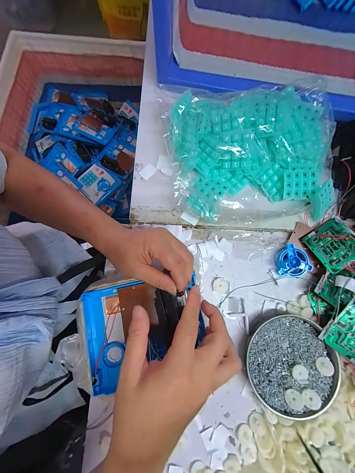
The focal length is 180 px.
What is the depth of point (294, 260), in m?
0.30
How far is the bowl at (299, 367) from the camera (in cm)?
27.8
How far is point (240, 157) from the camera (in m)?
0.28
